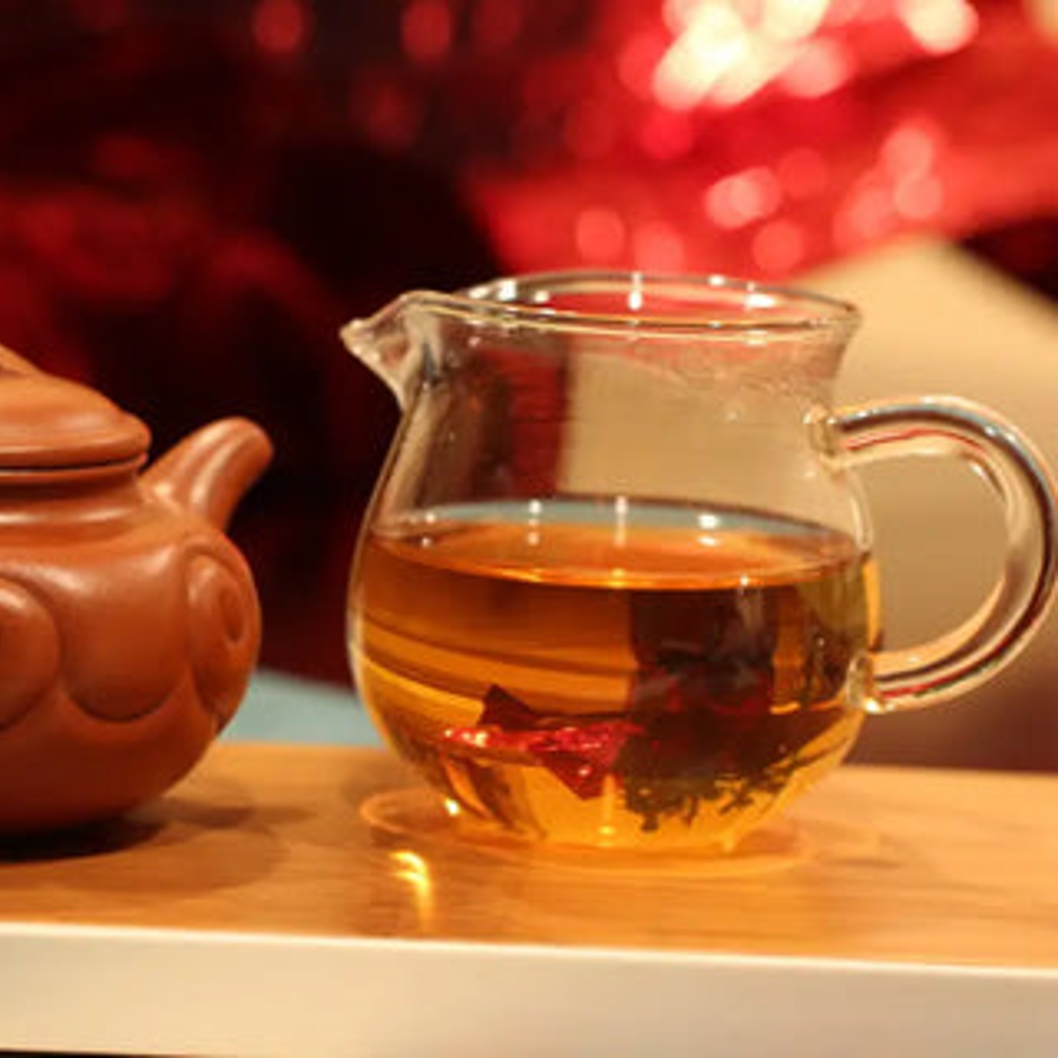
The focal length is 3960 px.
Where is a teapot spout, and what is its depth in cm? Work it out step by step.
Position in the image: (213, 467)
Edge pixels: (163, 497), (266, 438)
Span in the image = sqrt((266 - 163)**2 + (497 - 438)**2) = 119 px
Real span ~ 1.8 cm
Distance = focal length * real span / span in the image = 3960 * 1.8 / 119 = 59.9 cm
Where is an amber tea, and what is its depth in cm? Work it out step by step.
Position in the image: (613, 666)
Edge pixels: (355, 646), (871, 686)
Span in the image = sqrt((871 - 355)**2 + (686 - 646)**2) = 518 px
Real span ~ 7.5 cm
Distance = focal length * real span / span in the image = 3960 * 7.5 / 518 = 57.3 cm
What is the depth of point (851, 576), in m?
0.588
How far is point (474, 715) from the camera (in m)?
0.577
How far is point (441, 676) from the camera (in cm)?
57.9
